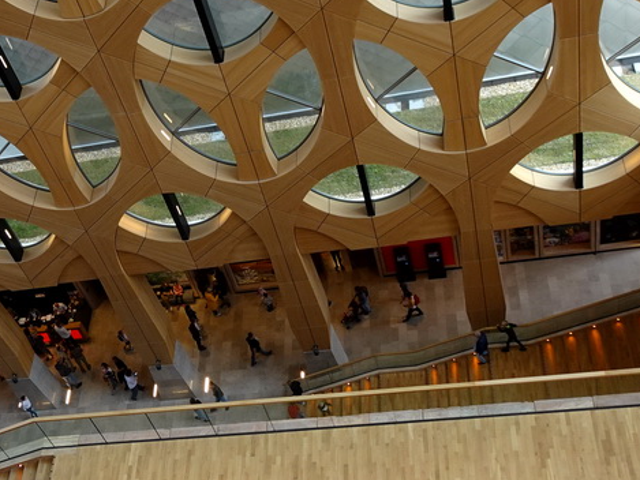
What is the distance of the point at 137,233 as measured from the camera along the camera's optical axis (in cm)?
2177

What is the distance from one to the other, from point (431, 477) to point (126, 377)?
13.5m

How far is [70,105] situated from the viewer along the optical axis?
18516 millimetres

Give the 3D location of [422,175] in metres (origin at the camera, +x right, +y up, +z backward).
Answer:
(2.12, 1.37, -20.08)

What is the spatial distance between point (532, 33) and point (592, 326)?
6.80m

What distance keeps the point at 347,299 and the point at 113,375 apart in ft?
22.5

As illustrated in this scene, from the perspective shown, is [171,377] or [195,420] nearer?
[195,420]

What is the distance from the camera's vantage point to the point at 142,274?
75.9ft

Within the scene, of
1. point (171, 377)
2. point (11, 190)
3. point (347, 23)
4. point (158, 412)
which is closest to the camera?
point (158, 412)

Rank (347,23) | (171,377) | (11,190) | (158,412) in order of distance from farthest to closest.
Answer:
(171,377) > (11,190) > (347,23) > (158,412)

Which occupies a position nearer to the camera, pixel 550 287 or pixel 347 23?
pixel 347 23

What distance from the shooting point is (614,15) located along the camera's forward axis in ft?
57.1

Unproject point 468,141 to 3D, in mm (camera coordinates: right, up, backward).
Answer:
(2959, 2003, -19386)

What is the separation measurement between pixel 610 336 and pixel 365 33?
8661 millimetres

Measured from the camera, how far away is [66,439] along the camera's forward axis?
15056mm

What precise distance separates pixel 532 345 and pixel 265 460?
939 centimetres

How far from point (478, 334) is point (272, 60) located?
7.81 m

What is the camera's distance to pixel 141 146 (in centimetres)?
1923

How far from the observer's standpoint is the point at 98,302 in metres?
27.3

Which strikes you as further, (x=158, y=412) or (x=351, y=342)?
(x=351, y=342)

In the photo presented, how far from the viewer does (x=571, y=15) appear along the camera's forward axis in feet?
55.6

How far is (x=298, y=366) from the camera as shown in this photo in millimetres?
24380

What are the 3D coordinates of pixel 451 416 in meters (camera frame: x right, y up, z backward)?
(1.85, -2.56, -13.51)
